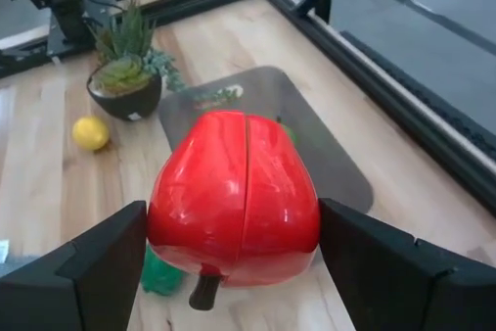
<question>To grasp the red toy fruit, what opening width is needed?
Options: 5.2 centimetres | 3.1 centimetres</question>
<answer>5.2 centimetres</answer>
